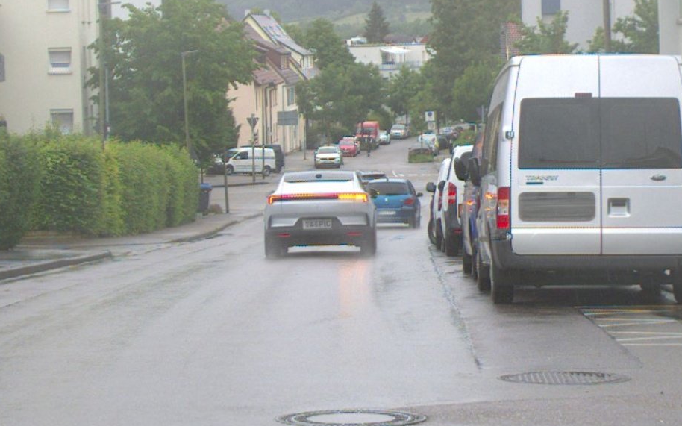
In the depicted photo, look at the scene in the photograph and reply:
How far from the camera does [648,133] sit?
23.1 meters

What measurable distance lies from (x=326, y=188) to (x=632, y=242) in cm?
2145

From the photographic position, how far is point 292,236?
44436 mm

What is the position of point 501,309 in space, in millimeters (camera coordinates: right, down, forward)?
(1421, 851, 22783)

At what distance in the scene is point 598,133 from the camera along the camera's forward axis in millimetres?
23138

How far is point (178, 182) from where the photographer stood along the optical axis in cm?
7513

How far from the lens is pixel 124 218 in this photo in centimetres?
6613

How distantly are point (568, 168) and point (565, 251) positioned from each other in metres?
0.75

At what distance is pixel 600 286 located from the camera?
78.4 ft

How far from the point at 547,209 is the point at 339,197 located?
21522mm

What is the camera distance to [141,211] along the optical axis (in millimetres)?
68087

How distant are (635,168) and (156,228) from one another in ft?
160

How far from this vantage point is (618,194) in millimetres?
23085

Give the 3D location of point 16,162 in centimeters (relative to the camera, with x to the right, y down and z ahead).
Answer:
(-580, -90, 4566)

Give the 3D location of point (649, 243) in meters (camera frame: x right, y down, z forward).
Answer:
(2.78, 0.27, 23.08)

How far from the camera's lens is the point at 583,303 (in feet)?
79.1
